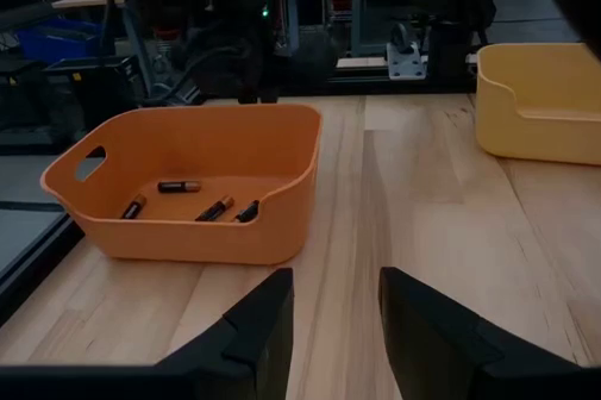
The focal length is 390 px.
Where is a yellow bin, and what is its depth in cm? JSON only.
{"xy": [576, 135], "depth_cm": 34.9}
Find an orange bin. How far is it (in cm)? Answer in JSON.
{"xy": [243, 148], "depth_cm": 37.5}
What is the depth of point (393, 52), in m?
0.623
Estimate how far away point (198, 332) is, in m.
0.256
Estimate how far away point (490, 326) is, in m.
0.070
